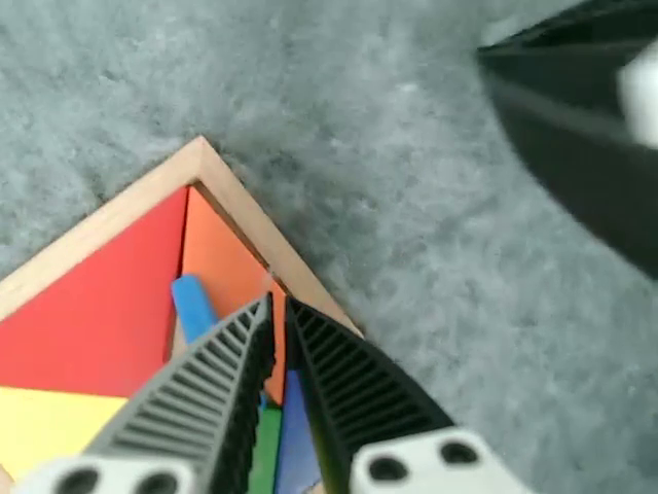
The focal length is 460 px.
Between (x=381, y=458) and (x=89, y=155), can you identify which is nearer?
(x=381, y=458)

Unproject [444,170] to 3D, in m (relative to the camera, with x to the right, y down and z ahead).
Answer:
(0.044, -0.029, 0.172)

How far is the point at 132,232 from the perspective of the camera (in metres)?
0.15

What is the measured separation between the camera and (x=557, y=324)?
17.2cm

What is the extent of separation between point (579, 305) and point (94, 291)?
170 mm

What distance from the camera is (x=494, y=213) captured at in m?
0.17

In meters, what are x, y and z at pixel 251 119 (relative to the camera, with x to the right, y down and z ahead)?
(-0.027, -0.046, 0.166)

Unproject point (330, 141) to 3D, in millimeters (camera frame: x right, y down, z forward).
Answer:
(1, -39, 169)

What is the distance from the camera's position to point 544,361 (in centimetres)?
17.1

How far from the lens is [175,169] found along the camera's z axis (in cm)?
15.4

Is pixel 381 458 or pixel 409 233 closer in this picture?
pixel 381 458

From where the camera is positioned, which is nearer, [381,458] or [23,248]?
[381,458]

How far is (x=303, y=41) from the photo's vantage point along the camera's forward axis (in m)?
0.17

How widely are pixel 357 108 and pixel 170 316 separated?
0.322 ft

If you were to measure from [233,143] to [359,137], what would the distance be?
4.5cm

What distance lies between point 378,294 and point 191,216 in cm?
7.0

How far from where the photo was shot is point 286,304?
0.391 feet

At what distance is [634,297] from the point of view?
0.572 feet

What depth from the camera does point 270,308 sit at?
0.12m

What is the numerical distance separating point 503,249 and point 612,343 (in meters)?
0.05

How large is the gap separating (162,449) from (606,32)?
11.5cm
